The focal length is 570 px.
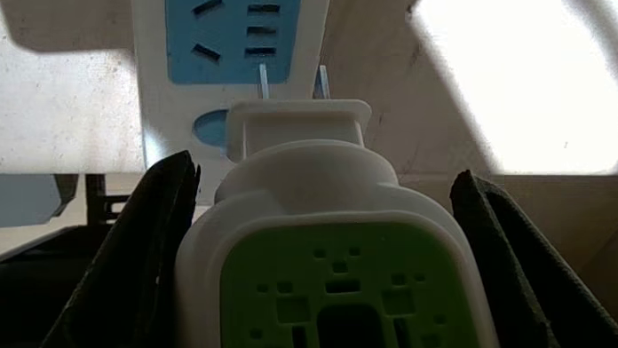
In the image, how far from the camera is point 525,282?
9.1cm

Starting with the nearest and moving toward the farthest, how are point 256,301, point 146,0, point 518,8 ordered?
point 256,301 → point 146,0 → point 518,8

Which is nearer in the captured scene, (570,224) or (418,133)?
(418,133)

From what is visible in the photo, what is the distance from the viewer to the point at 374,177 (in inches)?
3.81

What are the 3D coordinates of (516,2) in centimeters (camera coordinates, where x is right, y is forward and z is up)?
(6.8, 19.5, 5.6)

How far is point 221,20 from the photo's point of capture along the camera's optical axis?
0.475ft

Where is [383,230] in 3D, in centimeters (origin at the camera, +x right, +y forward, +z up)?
(1.1, 8.5, -0.8)

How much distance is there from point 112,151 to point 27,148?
0.093 feet

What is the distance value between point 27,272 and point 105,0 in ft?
1.04

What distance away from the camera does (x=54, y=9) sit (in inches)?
6.41

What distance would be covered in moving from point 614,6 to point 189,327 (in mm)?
187

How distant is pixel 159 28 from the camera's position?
14.4cm

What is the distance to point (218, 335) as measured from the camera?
75 mm

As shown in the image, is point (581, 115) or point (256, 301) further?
point (581, 115)

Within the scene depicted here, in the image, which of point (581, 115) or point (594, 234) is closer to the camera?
point (581, 115)

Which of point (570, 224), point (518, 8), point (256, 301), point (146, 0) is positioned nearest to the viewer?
point (256, 301)

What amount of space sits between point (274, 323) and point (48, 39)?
5.23 inches

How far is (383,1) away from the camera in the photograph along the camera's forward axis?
188 mm

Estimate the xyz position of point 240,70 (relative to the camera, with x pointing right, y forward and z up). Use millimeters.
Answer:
(-19, 155, 28)

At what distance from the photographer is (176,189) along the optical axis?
109mm

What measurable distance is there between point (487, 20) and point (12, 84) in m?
0.16

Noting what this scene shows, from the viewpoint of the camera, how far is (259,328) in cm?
7.6
